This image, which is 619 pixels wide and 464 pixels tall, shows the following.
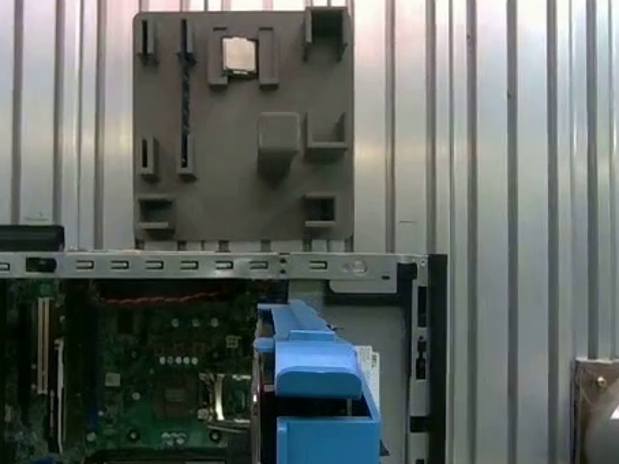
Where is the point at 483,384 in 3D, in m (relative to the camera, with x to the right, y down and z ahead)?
(0.167, 0.147, 0.530)

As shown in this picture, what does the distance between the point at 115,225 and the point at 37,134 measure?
4.57 inches

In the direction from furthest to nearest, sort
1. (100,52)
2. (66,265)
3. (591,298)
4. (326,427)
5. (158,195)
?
1. (591,298)
2. (100,52)
3. (158,195)
4. (66,265)
5. (326,427)

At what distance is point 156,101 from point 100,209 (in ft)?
0.38

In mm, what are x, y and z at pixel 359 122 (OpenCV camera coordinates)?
(47, -106, 532)

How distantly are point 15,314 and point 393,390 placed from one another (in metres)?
0.34

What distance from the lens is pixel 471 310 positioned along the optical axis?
0.53 meters

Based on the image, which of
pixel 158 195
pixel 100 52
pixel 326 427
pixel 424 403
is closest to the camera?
pixel 326 427

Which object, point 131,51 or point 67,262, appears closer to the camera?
point 67,262

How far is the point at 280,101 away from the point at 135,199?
165 millimetres

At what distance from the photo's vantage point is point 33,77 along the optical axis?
1.654 feet

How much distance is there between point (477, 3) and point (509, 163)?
6.30 inches

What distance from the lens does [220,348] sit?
48.7 cm

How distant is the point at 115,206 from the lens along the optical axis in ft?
1.66

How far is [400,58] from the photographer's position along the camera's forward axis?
1.767 ft

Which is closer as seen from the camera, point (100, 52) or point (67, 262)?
point (67, 262)

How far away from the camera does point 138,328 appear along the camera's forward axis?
1.583ft

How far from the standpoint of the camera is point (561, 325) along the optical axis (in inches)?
21.27

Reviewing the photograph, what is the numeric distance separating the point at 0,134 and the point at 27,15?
0.12 metres

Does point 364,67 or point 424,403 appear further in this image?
point 364,67

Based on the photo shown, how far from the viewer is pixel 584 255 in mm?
546

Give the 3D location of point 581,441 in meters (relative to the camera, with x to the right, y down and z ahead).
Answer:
(0.260, 0.201, 0.531)

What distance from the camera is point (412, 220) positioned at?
0.53 m
